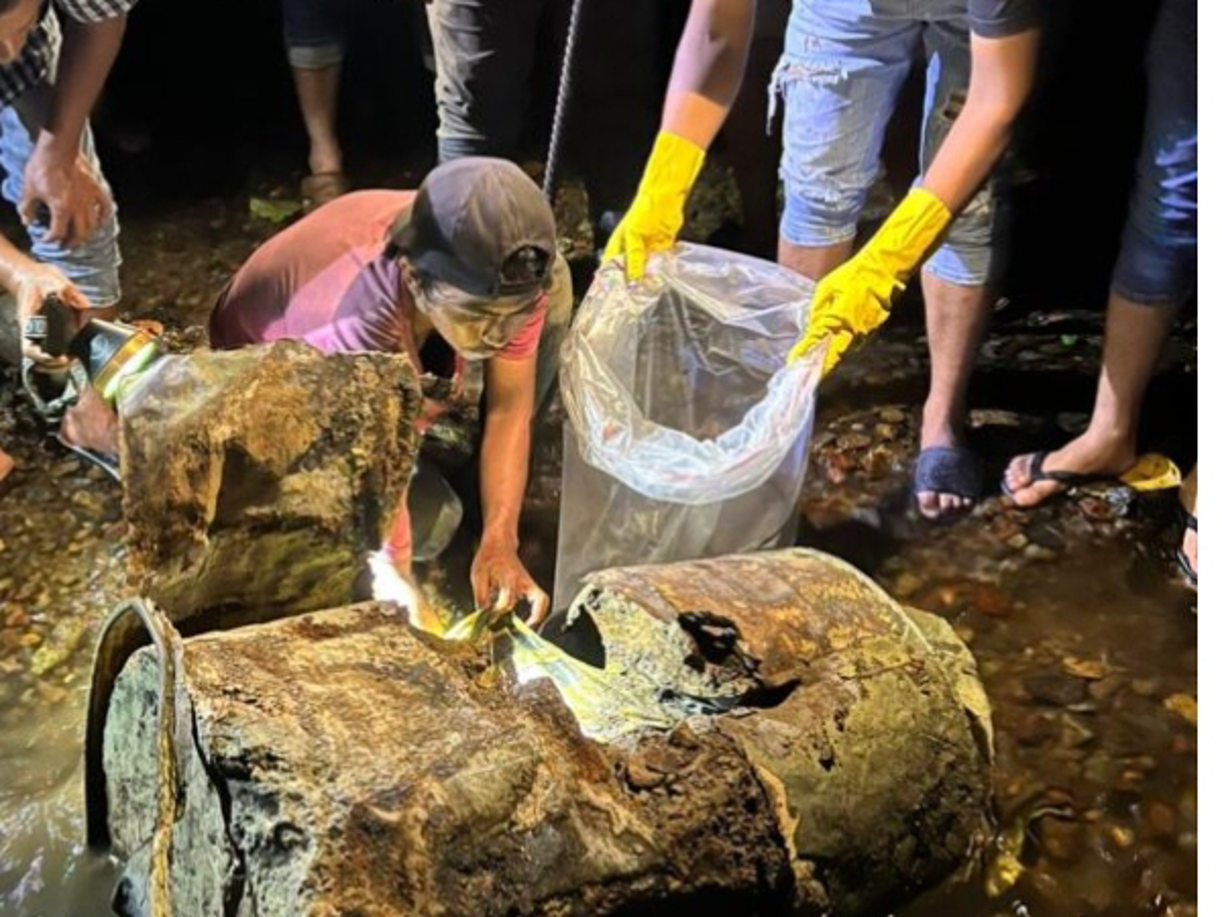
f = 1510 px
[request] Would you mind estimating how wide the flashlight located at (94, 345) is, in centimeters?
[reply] Around 8.3cm across.
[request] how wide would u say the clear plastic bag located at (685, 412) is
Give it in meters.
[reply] roughly 0.343m
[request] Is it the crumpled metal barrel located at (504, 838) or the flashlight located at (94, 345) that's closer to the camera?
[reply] The crumpled metal barrel is the nearer one.
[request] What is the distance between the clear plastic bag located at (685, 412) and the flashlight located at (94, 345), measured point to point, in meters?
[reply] Just about 0.793m.
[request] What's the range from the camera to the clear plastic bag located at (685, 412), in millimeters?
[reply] Maybe 2100mm.
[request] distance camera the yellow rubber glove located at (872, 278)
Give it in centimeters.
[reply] Somewhere near 178.6cm.
